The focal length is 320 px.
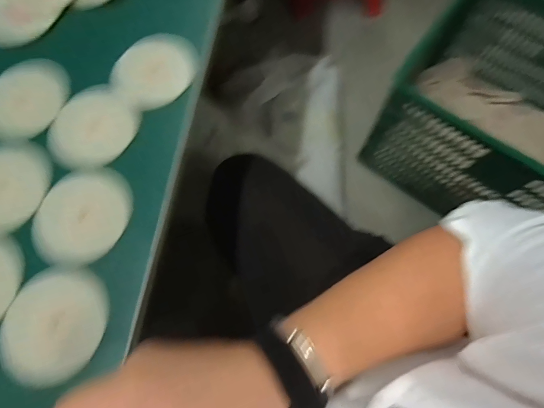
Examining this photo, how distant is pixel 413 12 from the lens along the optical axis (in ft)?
5.051

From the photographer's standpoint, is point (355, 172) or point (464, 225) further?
point (355, 172)

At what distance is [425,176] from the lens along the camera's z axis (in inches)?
38.27

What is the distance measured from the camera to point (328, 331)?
21.8 centimetres

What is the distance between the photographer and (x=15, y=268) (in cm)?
29.9

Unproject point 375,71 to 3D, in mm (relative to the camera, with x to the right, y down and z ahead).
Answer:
(530, -678, 1659)

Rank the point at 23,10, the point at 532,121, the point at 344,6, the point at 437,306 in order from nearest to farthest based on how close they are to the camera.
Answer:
the point at 437,306 < the point at 23,10 < the point at 532,121 < the point at 344,6

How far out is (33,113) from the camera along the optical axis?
348 millimetres

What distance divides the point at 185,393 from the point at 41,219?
0.770 ft

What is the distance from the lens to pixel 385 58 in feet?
5.342

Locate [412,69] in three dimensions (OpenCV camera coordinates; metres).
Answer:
(0.426, -0.410, 0.988)

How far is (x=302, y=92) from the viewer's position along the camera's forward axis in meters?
0.993

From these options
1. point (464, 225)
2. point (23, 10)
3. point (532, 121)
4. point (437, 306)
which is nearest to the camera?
point (437, 306)

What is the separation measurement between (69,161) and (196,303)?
0.778ft

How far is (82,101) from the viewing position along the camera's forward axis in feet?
1.157

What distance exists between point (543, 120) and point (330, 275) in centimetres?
97.8

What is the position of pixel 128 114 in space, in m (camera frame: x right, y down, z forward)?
(-0.154, -0.096, 0.348)

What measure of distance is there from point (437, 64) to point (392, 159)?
0.369 meters

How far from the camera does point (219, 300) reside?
1.563ft

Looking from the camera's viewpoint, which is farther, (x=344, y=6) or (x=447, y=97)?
(x=344, y=6)

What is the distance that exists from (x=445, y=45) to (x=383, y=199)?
50.8 cm

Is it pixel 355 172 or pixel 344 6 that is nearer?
pixel 355 172

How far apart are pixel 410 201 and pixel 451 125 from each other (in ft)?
1.225
